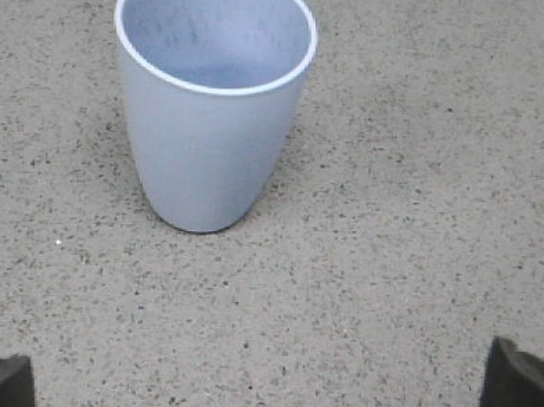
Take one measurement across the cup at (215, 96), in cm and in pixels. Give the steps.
Physical span ≈ 6.7 cm
Endpoints: (125, 96), (299, 96)
Span in pixels = 299 − 125 = 174 px
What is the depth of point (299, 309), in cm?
31.5
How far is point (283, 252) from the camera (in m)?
0.332
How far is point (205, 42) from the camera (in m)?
0.309
